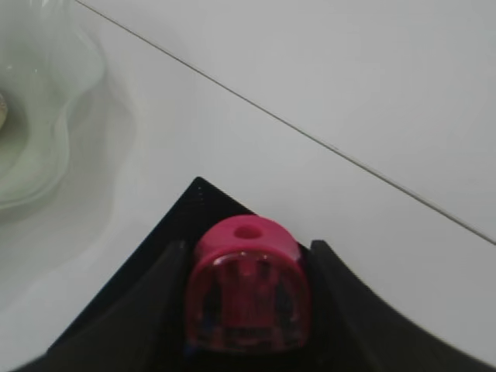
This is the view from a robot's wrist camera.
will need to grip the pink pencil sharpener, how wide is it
A grasp on the pink pencil sharpener requires a jaw opening of about 32 mm.
